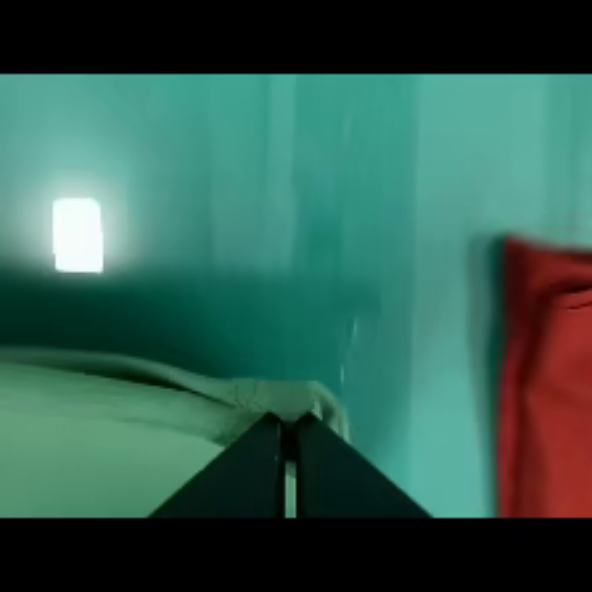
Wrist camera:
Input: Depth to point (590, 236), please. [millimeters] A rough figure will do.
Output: 375
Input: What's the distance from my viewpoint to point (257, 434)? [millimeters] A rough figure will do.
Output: 145
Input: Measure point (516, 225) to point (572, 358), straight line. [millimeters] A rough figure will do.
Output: 89
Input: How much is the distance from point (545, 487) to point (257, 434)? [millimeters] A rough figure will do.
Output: 313
